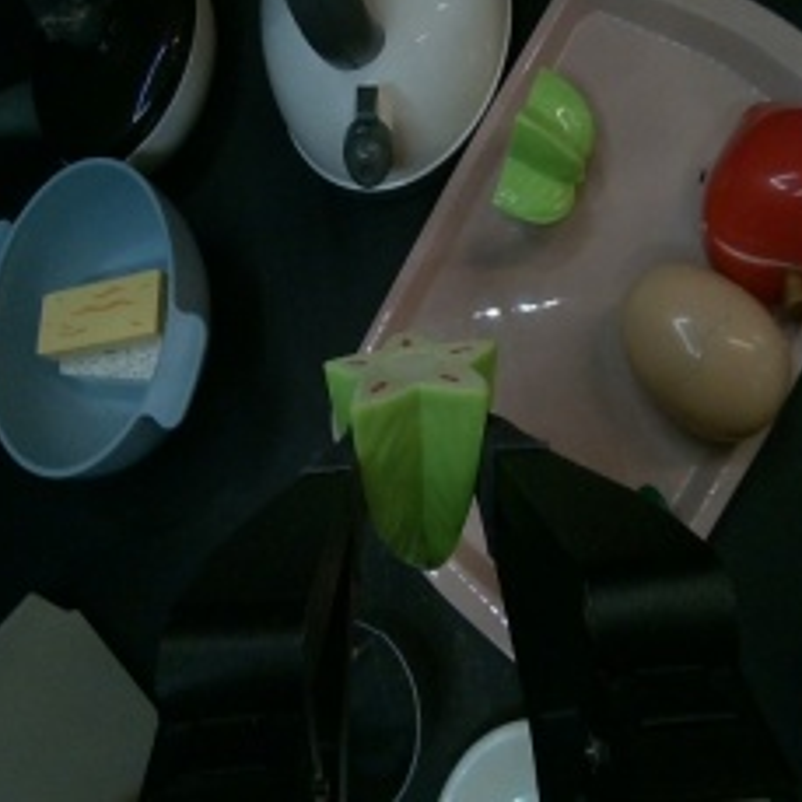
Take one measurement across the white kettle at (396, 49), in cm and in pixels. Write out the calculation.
True size ≈ 11.7 cm
Endpoints: (264, 49), (506, 49)
Size in the image = 506 - 264 = 242 px
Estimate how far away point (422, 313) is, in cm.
27.3
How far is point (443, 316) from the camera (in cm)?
27.0
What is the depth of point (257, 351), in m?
0.295
